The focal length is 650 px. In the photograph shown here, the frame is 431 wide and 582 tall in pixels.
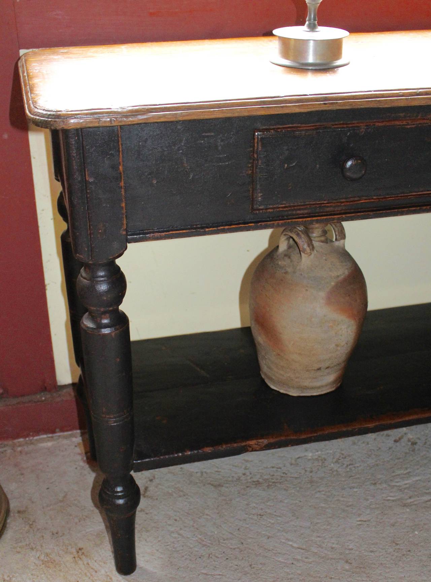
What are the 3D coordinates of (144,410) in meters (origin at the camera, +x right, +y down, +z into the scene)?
(-0.13, 0.22, 1.22)

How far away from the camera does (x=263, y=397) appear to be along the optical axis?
126cm

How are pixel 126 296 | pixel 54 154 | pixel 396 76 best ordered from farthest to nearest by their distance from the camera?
1. pixel 126 296
2. pixel 54 154
3. pixel 396 76

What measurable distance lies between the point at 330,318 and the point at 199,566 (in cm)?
51

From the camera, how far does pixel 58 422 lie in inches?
59.7

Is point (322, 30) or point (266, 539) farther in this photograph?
point (266, 539)

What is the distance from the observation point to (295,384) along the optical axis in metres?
1.27

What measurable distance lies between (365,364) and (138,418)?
1.64ft

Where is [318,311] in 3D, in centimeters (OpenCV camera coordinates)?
(19, 4, 118)

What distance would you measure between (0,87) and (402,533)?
1124 mm

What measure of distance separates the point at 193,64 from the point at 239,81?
0.14 metres

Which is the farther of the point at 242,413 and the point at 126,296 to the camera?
the point at 126,296

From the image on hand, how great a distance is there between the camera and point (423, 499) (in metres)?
1.32

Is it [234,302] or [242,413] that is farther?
[234,302]

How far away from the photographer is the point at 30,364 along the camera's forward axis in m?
1.46

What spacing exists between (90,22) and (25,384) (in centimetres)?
78

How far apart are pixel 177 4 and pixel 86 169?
567 millimetres

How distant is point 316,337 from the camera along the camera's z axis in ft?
3.94

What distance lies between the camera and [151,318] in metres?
1.50

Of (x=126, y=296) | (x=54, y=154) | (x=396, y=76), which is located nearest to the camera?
(x=396, y=76)

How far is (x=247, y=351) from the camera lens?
1.42m

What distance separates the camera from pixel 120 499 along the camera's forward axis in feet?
3.47

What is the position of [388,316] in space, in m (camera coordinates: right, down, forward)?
(0.41, 0.06, 1.56)
